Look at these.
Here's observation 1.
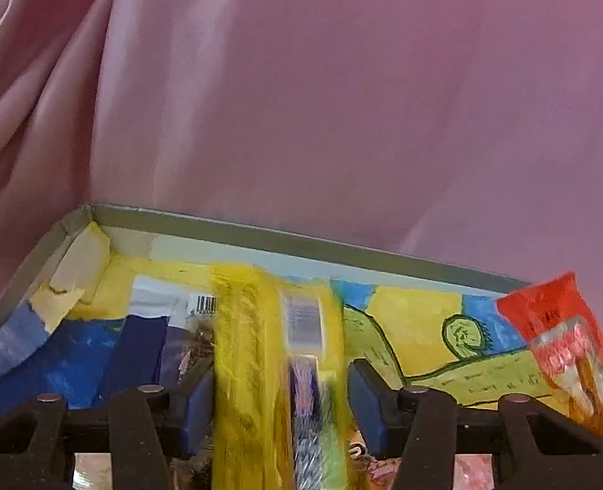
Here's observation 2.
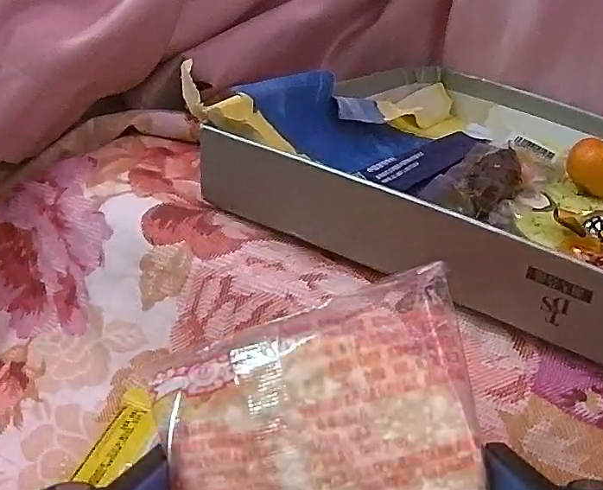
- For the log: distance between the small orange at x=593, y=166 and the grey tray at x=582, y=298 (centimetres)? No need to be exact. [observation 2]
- approximately 17 centimetres
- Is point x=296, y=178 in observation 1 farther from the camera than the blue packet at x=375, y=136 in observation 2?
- no
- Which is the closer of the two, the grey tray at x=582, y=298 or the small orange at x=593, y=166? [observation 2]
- the grey tray
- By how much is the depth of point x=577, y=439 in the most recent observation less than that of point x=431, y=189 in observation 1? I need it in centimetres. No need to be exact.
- 11 centimetres
